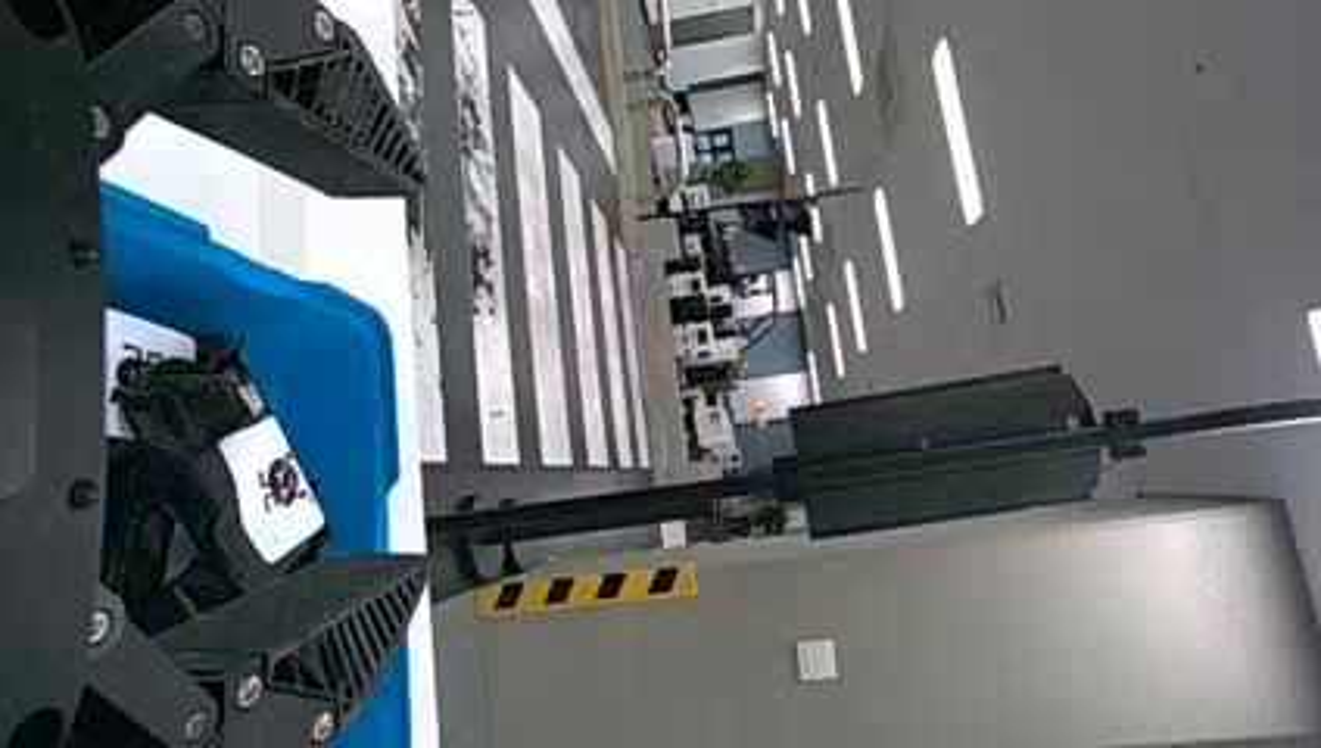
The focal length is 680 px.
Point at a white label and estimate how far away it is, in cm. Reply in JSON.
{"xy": [281, 515], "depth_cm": 34.6}
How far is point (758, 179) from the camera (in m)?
7.420
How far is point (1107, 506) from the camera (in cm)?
255.0
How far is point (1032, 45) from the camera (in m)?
3.399
